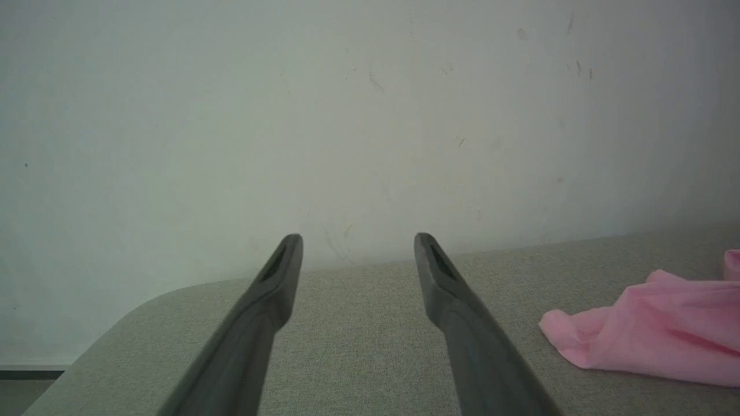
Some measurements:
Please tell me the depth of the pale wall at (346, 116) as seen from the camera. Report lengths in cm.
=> 40.8 centimetres.
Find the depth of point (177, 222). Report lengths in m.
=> 0.496 metres.
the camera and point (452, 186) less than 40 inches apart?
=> Yes.
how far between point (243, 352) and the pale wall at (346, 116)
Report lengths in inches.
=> 15.0 inches.
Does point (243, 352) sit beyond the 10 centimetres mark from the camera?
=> No.
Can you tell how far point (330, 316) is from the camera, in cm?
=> 29.9 centimetres.
